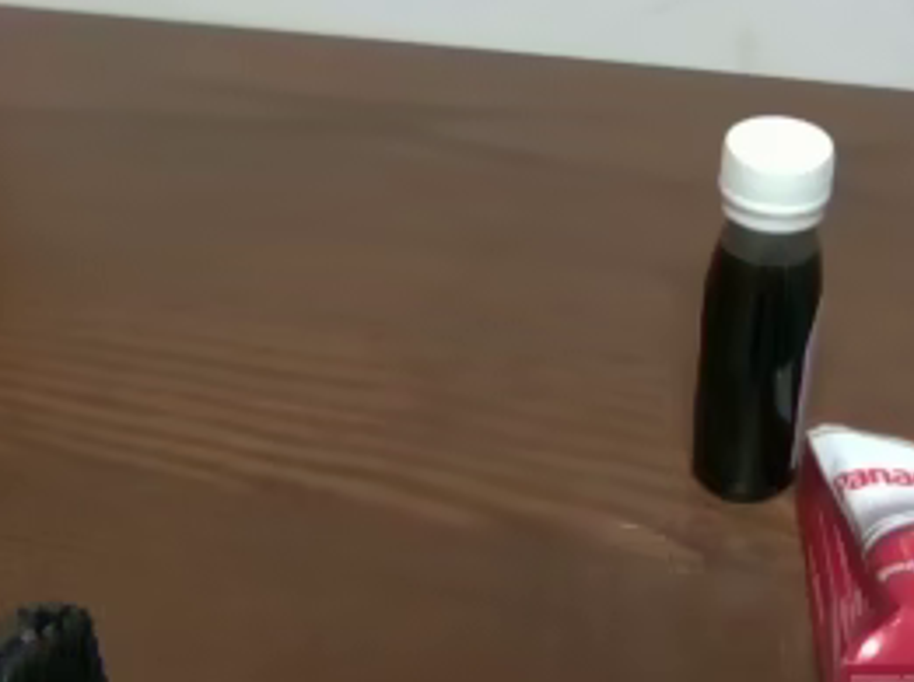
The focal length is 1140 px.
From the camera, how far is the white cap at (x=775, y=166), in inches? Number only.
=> 11.7
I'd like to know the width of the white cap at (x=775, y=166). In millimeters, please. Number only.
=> 28
